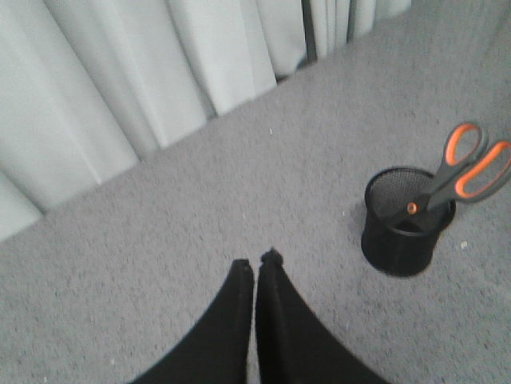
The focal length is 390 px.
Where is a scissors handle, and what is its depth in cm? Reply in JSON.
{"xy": [453, 191], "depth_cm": 39.5}
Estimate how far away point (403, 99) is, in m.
0.661
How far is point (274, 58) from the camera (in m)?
0.741
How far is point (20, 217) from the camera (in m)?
0.559
